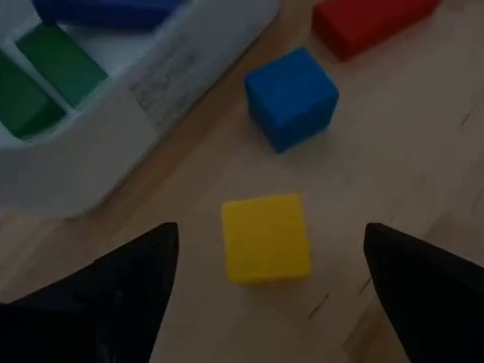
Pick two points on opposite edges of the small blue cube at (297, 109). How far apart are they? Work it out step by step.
Real size ≈ 3.9 cm
Opposite edges: (272, 61), (312, 136)
Size in the image = √((312 - 272)² + (136 - 61)²) = 85 px
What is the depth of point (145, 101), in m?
0.133
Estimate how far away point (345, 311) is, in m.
0.133
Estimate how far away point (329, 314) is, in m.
0.133
